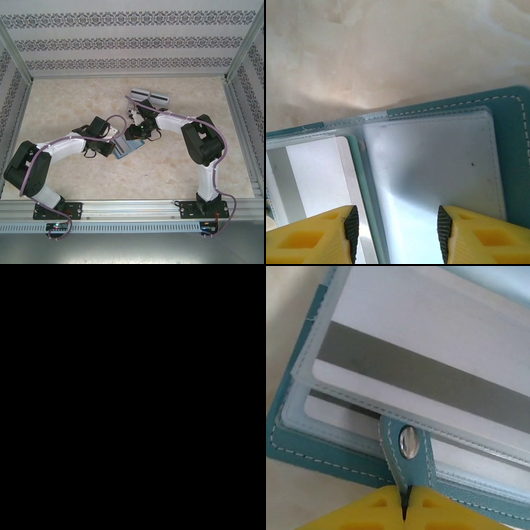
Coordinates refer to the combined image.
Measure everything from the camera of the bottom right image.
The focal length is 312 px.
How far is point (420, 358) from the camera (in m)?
0.094
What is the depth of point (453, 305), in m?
0.104
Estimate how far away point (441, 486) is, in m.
0.108
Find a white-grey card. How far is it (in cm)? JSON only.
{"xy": [447, 349], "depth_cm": 9.8}
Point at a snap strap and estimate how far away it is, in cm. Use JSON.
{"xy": [407, 444], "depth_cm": 9.3}
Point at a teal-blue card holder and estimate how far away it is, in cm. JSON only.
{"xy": [324, 458], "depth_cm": 10.3}
